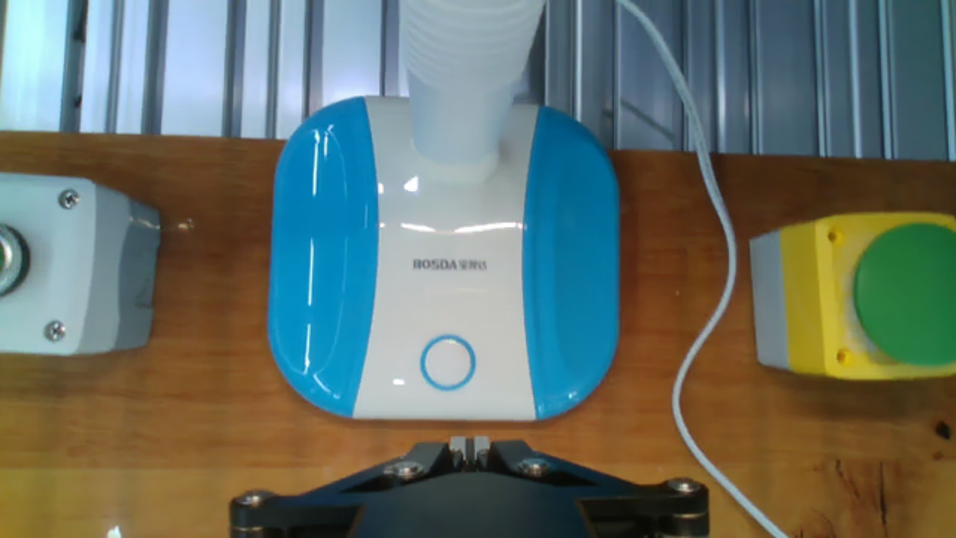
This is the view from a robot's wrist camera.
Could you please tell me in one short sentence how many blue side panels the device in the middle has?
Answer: The device in the middle has two blue side panels.
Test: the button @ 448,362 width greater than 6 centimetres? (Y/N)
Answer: N
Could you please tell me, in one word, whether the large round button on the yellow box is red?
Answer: No.
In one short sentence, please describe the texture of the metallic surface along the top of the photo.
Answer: The metallic surface has straight parallel ridges running along it.
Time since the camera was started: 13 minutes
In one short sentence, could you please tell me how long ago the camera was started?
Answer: The camera was started 13 minutes ago.
